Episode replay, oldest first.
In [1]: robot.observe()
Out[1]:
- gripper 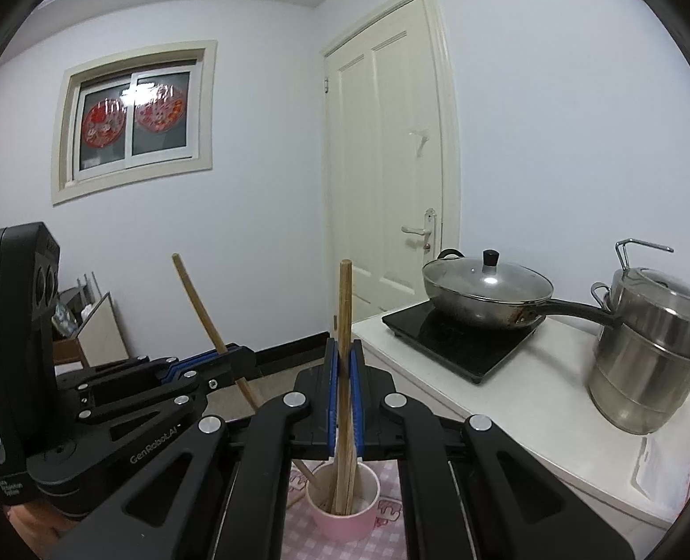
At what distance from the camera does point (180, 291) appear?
In camera coordinates, point (180, 291) has a depth of 4.5 ft.

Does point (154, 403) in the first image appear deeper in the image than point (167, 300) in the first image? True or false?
false

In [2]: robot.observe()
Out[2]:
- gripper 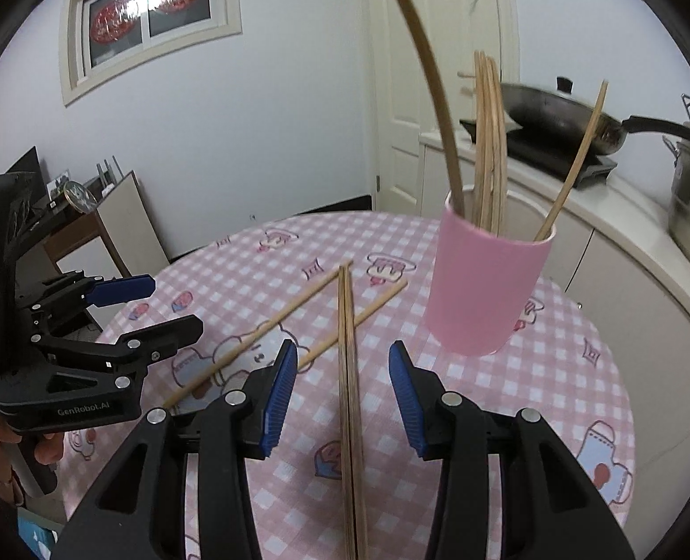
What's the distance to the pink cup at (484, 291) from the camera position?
The distance between the lens and the pink cup at (484, 291) is 0.5 ft.

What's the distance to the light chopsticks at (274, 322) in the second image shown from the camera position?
From where the picture was taken, the light chopsticks at (274, 322) in the second image shown is about 0.8 ft away.

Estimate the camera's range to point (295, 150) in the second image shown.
From where the picture was taken, point (295, 150) in the second image shown is about 4.7 ft away.

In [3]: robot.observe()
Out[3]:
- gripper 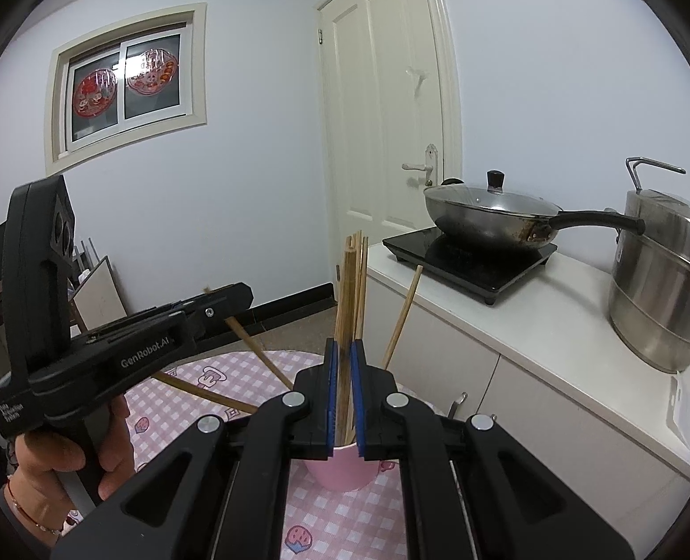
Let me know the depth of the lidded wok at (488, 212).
Along the camera's viewing axis, the lidded wok at (488, 212) is 1.3 ft out.

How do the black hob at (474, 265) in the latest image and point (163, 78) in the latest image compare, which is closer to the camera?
When the black hob at (474, 265) in the latest image and point (163, 78) in the latest image are compared by distance to the camera, the closer is the black hob at (474, 265) in the latest image.

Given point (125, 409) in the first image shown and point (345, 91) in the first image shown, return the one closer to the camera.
Depth-wise, of point (125, 409) in the first image shown and point (345, 91) in the first image shown, the nearer is point (125, 409) in the first image shown.

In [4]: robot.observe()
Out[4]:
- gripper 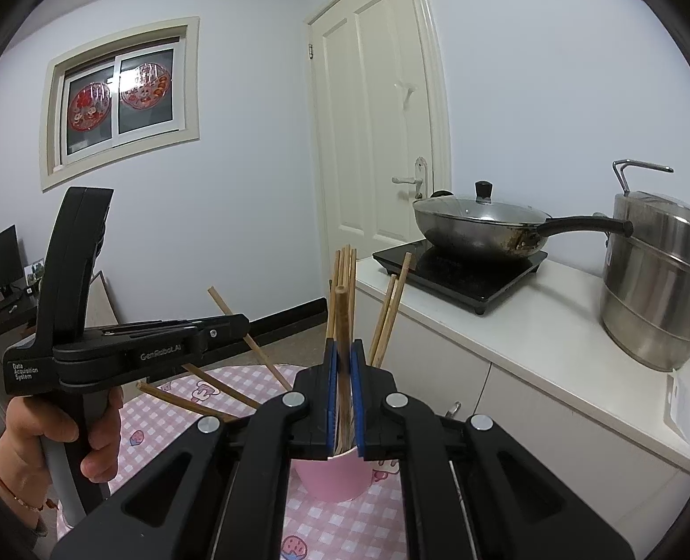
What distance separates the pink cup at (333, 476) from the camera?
The depth at the pink cup at (333, 476) is 0.6 ft.

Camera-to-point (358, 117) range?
The distance between the lens and point (358, 117) is 3.7 ft.

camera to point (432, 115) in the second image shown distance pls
The estimated depth of point (432, 115) in the second image shown from the camera is 3.3 ft.

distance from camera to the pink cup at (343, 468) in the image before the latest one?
Relative to the camera, the pink cup at (343, 468) in the image before the latest one sits at a depth of 0.6 ft.

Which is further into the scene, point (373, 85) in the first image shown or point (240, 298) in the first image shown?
Of the two, point (373, 85) in the first image shown and point (240, 298) in the first image shown, the farther is point (240, 298) in the first image shown.

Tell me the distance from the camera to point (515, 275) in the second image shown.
The distance between the camera and point (515, 275) in the second image shown comes out to 0.5 ft.

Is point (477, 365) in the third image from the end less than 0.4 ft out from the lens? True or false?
false

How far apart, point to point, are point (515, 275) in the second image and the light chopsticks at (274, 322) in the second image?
From point (515, 275) in the second image to the light chopsticks at (274, 322) in the second image it is 0.6 ft.

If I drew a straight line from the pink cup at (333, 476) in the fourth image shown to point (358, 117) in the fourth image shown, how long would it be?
In the real scene, the pink cup at (333, 476) in the fourth image shown and point (358, 117) in the fourth image shown are separated by 4.3 ft, point to point.

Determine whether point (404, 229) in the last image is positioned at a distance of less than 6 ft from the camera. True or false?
true

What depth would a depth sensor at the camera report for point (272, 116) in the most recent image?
The depth of point (272, 116) in the most recent image is 4.4 ft.

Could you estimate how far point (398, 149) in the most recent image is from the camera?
The depth of point (398, 149) in the most recent image is 3.2 ft.

